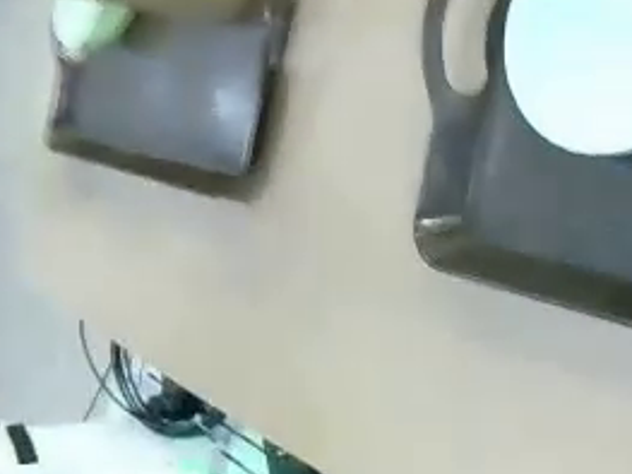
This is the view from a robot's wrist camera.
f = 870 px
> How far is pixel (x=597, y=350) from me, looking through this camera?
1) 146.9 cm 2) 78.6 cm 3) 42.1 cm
3
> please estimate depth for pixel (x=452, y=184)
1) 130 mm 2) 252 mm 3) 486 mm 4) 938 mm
3
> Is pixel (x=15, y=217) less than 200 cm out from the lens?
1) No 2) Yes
1
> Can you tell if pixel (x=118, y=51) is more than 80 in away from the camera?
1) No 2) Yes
1
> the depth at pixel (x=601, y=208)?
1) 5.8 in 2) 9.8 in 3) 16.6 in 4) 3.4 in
3
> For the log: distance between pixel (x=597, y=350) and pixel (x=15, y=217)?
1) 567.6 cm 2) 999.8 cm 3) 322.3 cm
3
